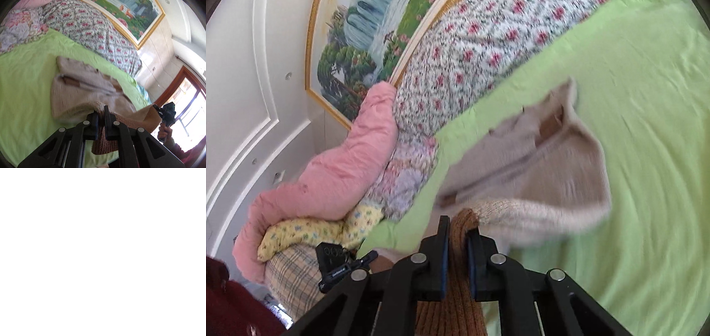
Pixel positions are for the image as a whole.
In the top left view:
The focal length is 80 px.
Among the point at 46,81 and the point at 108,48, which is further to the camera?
the point at 108,48

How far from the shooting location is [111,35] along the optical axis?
0.65m

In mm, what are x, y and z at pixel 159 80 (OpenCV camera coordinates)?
(1747, -184, 1930)

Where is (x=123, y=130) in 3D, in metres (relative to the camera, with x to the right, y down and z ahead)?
(0.021, 0.042, 0.067)

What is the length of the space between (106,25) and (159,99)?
2.24 meters

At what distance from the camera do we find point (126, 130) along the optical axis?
0.219 feet

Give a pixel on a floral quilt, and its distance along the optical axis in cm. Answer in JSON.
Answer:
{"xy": [90, 31], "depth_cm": 53.3}

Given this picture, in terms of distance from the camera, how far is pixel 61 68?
1.088ft

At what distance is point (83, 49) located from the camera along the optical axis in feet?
2.02

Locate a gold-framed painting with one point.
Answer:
[133, 14]

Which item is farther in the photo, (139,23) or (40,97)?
(139,23)

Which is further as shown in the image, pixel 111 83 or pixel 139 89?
pixel 139 89

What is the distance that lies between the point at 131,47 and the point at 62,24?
83.1 centimetres

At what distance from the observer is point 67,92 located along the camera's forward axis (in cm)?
25.8

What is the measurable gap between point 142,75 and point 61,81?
1.78m

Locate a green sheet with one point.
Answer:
(28, 83)

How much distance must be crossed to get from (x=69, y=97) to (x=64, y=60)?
26.5cm

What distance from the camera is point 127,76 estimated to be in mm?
1064

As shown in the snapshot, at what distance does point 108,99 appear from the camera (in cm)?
40.8

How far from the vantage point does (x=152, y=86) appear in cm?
210.0
